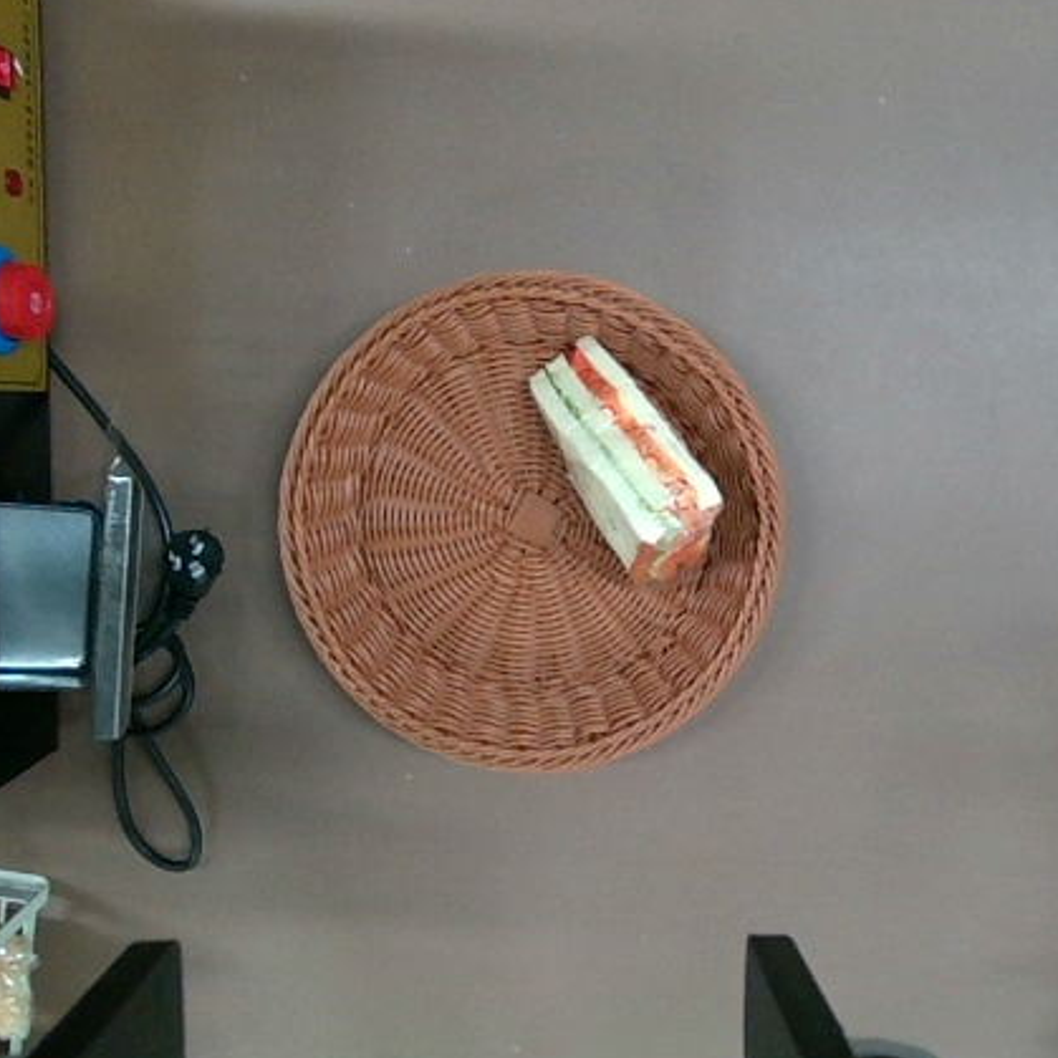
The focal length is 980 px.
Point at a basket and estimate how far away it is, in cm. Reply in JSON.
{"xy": [420, 576], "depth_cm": 60.8}
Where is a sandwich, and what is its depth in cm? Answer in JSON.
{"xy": [627, 465], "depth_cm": 50.8}
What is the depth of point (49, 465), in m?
0.599
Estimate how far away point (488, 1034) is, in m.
0.676
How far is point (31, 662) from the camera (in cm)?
55.3
